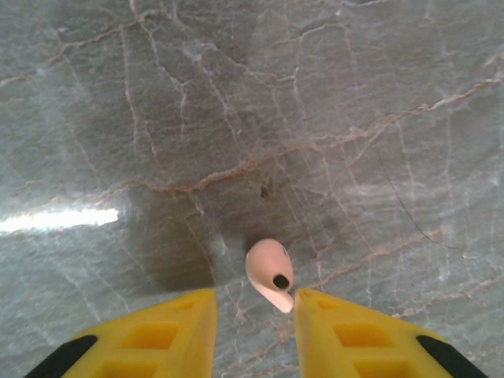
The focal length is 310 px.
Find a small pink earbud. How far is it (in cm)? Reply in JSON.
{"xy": [270, 272], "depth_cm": 9.2}
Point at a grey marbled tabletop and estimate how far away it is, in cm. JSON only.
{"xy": [59, 219], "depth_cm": 8.1}
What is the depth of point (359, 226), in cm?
10.2
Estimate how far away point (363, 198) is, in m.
0.097
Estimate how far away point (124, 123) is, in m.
0.074
